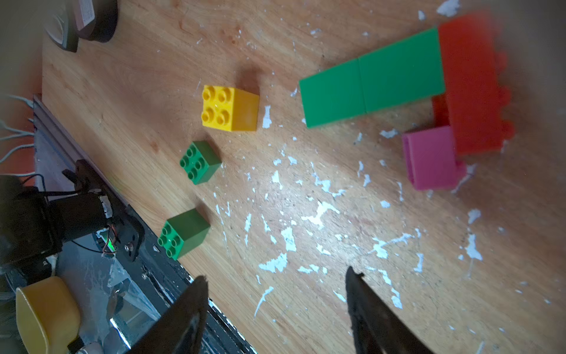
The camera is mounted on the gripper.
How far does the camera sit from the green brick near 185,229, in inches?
8.6 in

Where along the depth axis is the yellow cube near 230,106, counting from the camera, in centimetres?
15.6 cm

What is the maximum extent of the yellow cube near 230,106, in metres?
0.047 m

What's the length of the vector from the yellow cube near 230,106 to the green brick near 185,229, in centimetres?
14.0 cm

